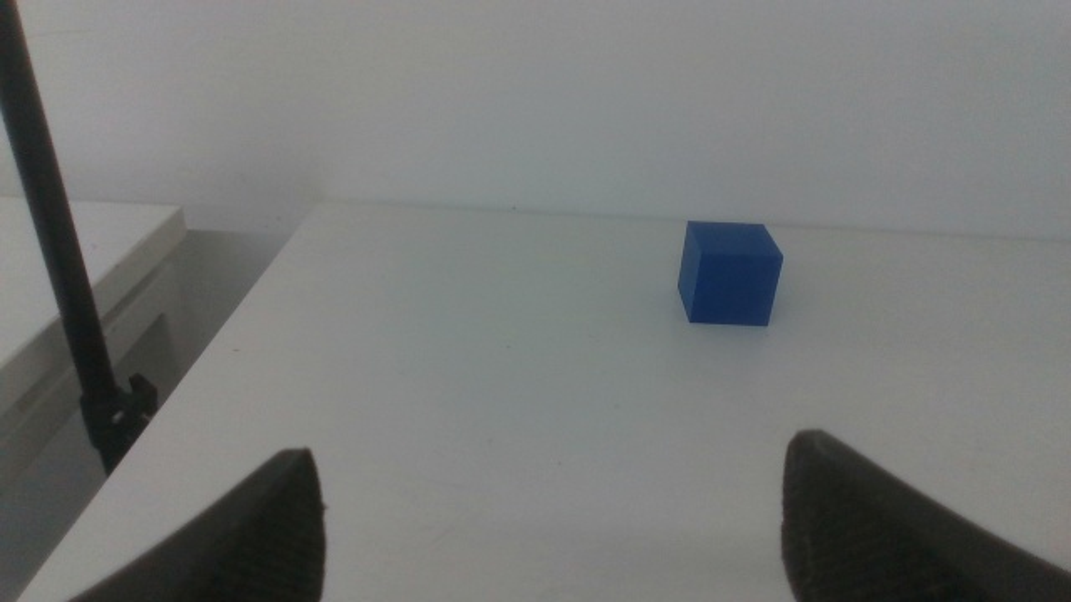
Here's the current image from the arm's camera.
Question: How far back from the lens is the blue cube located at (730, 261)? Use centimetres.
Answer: Maybe 46.3 centimetres.

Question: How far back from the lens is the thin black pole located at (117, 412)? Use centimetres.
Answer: Maybe 48.0 centimetres.

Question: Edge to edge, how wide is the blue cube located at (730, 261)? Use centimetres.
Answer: I'd estimate 6.2 centimetres.

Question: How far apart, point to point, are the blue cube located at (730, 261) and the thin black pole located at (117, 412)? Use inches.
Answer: Around 15.5 inches.

